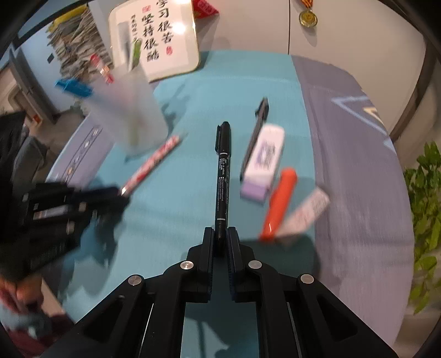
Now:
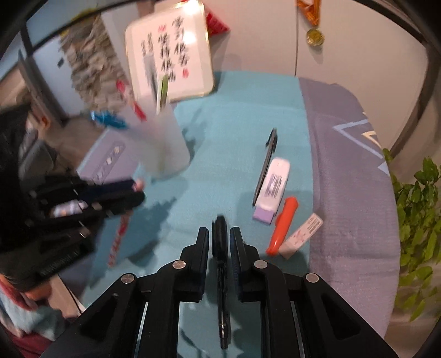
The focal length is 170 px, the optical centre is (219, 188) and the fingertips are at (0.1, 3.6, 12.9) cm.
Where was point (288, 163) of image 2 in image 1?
[282, 131]
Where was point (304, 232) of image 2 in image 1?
[308, 212]
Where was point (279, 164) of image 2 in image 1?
[272, 131]
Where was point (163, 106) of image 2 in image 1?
[134, 68]
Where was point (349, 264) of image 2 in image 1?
[363, 252]
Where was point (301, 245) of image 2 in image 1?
[305, 229]
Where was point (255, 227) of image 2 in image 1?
[244, 207]
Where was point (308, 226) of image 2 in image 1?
[312, 206]
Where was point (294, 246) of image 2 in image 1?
[295, 229]
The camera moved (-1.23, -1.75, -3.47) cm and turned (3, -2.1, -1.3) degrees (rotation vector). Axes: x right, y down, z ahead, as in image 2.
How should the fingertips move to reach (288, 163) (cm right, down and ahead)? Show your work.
Match in image 1: (282, 131)
Lens distortion: too large to triangulate
Estimated depth ~ 18.4 cm
Right of the camera ~ 8.0 cm
Down from the camera ~ -2.9 cm
From the fingertips = (right, down, depth) - fingertips = (8.0, -2.9, 18.4) - (0.1, 3.6, 12.9) = (7.9, -6.5, 5.5) cm
Between the fingers? no
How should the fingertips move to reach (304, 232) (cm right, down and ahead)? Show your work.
Match in image 1: (308, 212)
Lens distortion: too large to triangulate
Estimated depth ~ 14.9 cm
Right of the camera ~ 8.5 cm
Down from the camera ~ 4.3 cm
From the fingertips = (right, down, depth) - fingertips = (8.5, 4.3, 14.9) - (0.1, 3.6, 12.9) = (8.4, 0.7, 2.0) cm
Between the fingers? no
